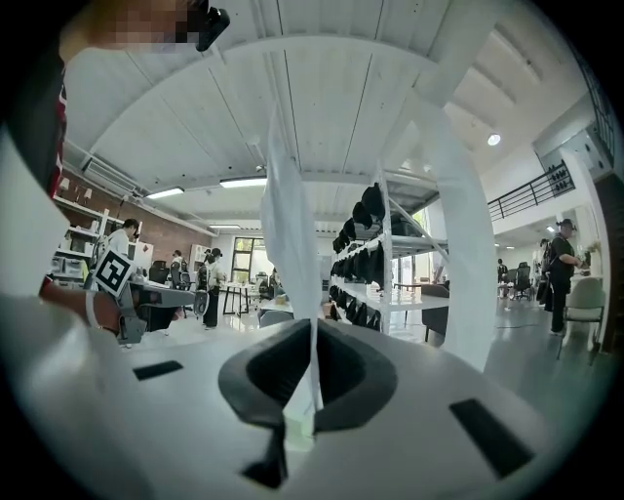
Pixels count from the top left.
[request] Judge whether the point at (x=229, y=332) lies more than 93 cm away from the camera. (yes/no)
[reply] yes
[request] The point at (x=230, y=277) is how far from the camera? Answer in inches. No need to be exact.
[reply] about 170 in
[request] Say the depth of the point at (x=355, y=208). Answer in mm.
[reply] about 1169 mm
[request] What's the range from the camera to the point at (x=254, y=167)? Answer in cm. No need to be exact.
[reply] about 224 cm
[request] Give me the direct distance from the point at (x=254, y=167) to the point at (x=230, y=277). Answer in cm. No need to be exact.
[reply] about 352 cm
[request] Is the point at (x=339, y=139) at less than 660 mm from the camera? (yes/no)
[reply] no
